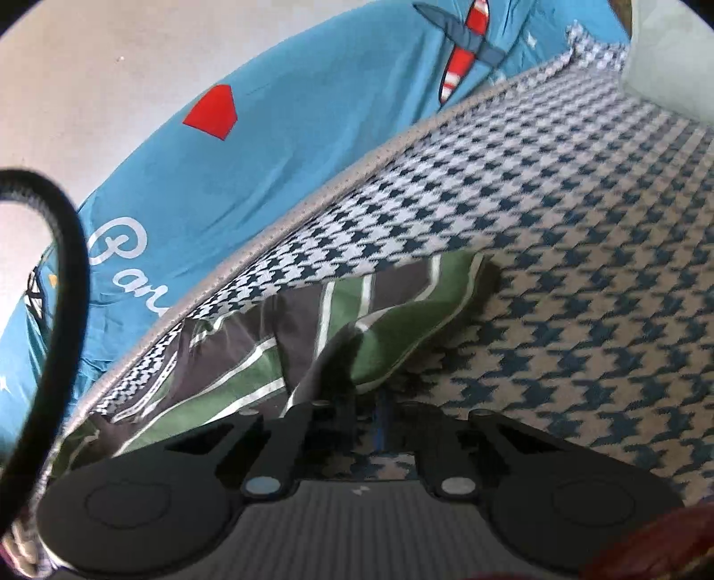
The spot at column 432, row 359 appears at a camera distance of 0.179 meters.
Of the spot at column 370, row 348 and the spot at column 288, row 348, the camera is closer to the spot at column 370, row 348.
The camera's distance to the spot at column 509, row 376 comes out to 0.155 meters.
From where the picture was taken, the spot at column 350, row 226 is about 0.270 meters away.
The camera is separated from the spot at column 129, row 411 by 0.261 meters.
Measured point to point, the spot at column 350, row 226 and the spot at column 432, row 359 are 0.140 meters apart.
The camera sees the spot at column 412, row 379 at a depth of 0.177 meters.
